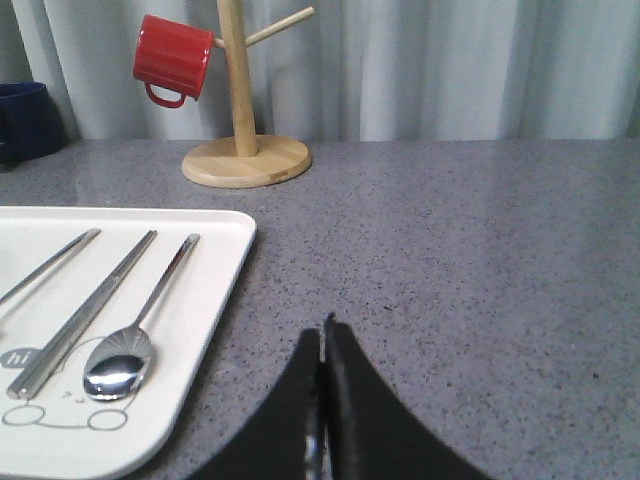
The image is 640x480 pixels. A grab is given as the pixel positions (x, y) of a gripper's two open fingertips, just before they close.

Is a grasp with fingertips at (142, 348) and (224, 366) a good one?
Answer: No

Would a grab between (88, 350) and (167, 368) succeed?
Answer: Yes

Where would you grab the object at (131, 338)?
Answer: [[86, 354], [166, 362]]

